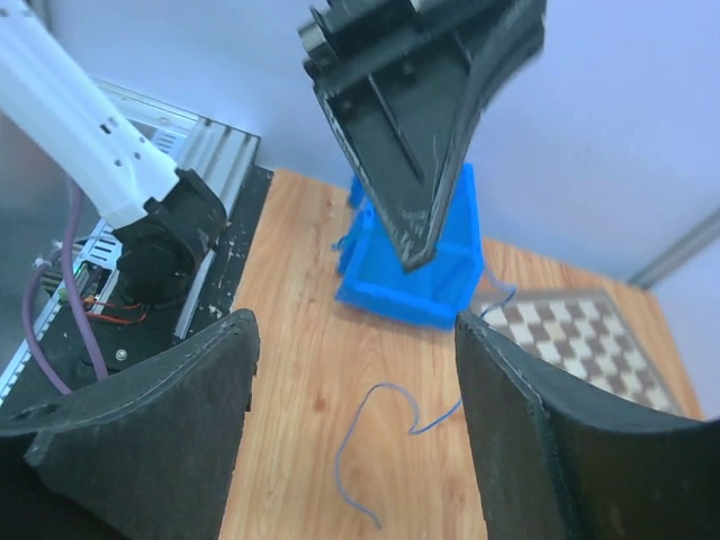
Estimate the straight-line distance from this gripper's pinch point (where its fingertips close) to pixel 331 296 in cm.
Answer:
45.4

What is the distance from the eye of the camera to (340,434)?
1.633 feet

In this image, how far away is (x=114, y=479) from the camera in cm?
7.0

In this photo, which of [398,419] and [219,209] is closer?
[219,209]

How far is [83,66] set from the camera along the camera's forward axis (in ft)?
2.17

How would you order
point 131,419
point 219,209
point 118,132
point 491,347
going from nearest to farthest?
point 131,419
point 491,347
point 118,132
point 219,209

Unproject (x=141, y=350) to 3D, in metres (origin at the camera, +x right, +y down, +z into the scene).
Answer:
(-0.211, 0.078, 0.472)

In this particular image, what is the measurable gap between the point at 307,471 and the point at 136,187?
299 mm

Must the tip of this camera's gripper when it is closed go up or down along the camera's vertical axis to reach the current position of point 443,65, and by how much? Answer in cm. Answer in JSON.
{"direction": "up", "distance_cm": 9.9}

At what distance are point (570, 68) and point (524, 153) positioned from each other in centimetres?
13.2

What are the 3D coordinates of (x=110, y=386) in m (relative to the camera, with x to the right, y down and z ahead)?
(-0.046, 0.022, 0.091)

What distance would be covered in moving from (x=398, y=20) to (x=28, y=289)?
0.45 metres

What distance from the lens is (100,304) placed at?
48.5 cm

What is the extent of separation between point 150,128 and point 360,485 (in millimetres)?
530

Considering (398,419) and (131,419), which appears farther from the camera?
(398,419)

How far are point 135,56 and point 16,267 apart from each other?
1.072 feet

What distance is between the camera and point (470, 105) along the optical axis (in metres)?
0.19

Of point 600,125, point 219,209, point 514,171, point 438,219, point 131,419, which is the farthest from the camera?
point 514,171

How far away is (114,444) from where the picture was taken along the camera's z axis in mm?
70

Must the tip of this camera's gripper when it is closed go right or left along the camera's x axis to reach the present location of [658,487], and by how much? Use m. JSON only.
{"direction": "right", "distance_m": 0.031}

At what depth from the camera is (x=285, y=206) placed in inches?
26.39

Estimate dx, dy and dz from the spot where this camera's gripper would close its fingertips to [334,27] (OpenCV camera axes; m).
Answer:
(-0.009, -0.110, 0.034)

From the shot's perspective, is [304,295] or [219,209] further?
[304,295]

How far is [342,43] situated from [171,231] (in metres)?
0.26

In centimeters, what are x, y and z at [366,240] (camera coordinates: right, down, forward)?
(0.7, -3.3, 54.1)

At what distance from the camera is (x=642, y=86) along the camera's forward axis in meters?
0.61

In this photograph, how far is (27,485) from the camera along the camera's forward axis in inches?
2.14
